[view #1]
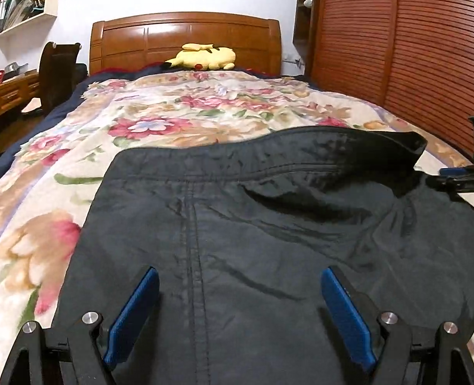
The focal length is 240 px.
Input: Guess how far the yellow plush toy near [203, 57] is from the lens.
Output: about 131.4 centimeters
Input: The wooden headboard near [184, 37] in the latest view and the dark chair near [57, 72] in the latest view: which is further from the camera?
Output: the wooden headboard
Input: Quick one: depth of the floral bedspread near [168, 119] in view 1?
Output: about 57.8 centimeters
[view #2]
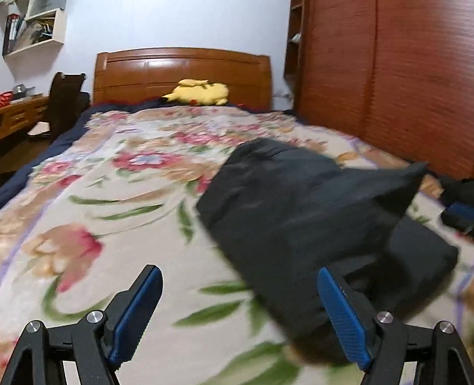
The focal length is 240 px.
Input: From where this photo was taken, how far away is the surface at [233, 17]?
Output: about 156.3 centimeters
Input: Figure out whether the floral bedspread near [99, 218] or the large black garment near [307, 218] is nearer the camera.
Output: the large black garment
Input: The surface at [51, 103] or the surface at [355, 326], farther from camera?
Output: the surface at [51, 103]
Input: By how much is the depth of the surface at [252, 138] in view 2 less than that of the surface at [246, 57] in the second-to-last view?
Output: 59.2 centimeters
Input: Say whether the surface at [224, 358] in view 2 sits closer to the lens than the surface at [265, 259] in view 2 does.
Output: yes
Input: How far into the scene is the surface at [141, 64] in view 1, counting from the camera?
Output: about 135.7 centimeters
